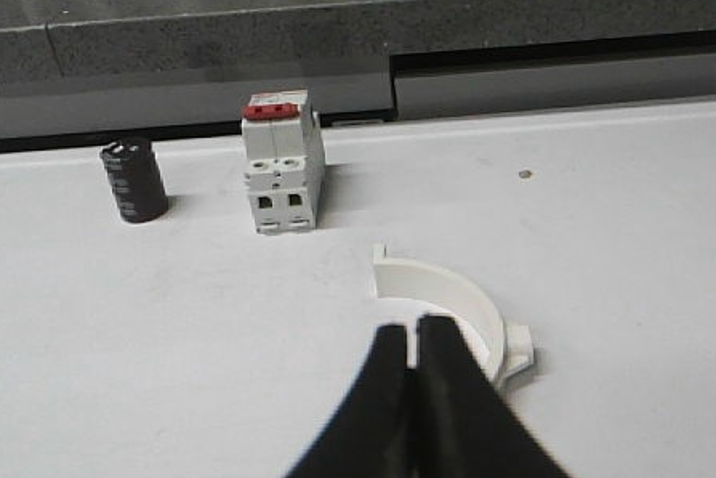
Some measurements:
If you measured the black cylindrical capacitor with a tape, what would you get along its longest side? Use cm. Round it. 5
